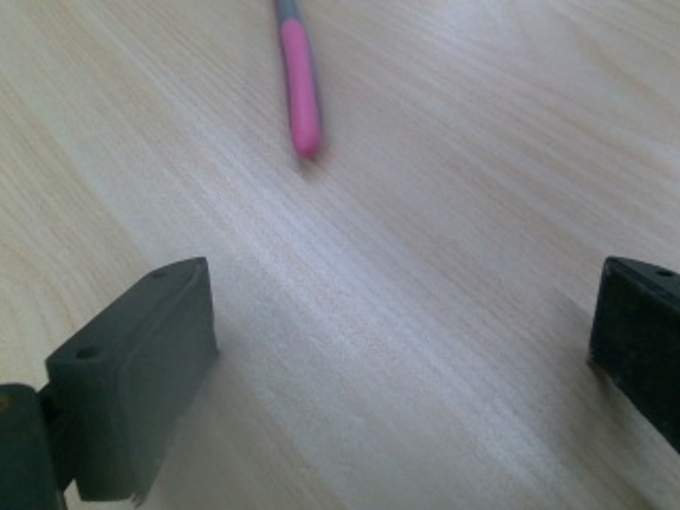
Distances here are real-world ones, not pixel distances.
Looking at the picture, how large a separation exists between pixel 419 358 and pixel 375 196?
0.145 feet

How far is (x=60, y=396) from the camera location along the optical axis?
0.059 m

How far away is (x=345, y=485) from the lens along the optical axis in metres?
0.089

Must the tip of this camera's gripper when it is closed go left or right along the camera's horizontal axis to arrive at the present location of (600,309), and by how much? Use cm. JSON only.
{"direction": "right", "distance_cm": 3.5}

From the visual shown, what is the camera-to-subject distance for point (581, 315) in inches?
4.07

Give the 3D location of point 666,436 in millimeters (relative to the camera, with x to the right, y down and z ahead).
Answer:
(51, 28, 70)

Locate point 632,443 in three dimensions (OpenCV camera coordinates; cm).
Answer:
(5.9, 3.8, 9.0)

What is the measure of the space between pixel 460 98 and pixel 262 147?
60 mm

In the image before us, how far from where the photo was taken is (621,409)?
0.306 feet

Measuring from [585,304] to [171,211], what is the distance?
105 mm

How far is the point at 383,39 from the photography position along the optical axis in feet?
0.495

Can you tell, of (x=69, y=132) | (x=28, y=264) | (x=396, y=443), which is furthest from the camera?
(x=69, y=132)

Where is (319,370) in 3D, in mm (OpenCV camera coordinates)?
(-4, 25, 100)

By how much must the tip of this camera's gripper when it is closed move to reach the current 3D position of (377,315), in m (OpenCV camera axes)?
(-0.005, 0.007, -0.006)

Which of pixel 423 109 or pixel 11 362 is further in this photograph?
pixel 423 109

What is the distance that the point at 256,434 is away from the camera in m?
0.095

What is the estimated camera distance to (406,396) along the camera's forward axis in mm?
97

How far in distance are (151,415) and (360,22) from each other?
0.456ft

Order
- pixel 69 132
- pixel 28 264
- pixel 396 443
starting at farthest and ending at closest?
pixel 69 132, pixel 28 264, pixel 396 443

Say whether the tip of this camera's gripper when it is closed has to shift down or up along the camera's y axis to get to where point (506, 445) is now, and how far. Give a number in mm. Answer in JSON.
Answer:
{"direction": "down", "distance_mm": 32}

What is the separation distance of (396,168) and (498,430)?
0.229 feet

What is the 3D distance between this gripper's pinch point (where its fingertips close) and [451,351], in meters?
0.022

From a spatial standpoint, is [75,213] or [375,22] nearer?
[75,213]

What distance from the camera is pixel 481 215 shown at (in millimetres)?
117

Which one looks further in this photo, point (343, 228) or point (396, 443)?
point (343, 228)

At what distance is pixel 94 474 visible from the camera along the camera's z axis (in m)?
0.063
